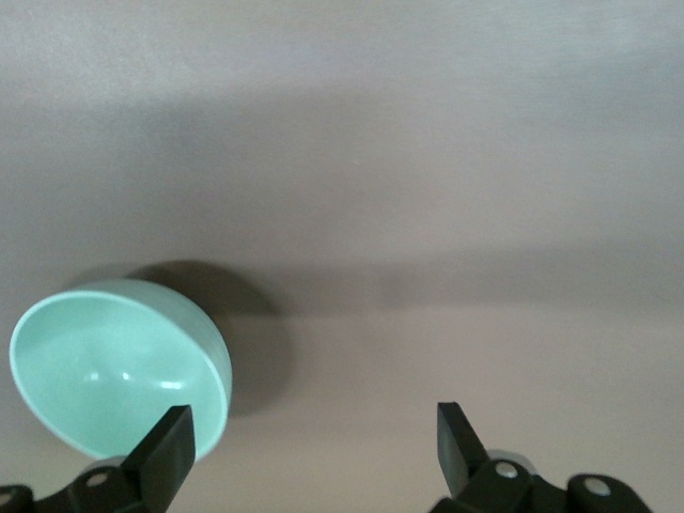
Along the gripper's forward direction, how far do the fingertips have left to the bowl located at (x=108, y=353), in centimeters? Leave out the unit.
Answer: 12.3
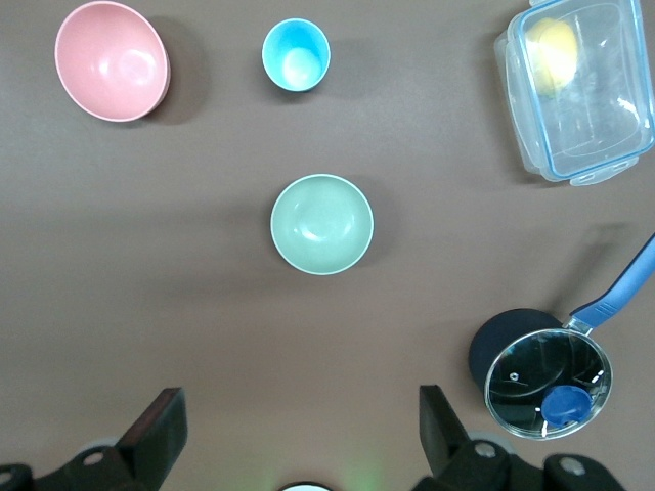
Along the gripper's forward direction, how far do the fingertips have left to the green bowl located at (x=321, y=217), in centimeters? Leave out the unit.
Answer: 40.4
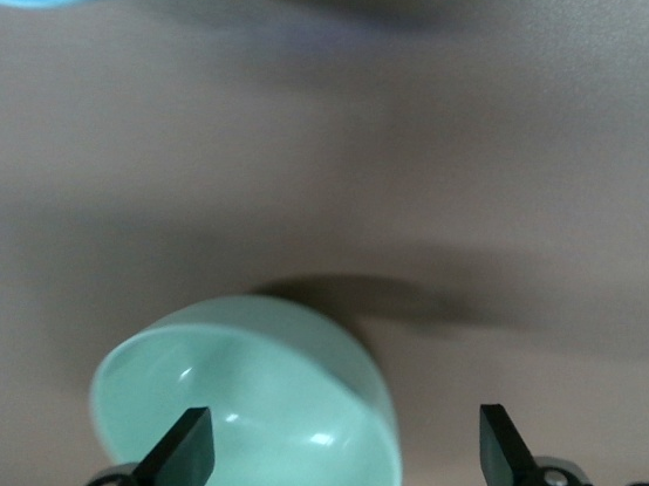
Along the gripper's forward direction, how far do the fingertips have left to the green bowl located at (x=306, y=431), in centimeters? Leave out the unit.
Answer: 6.6
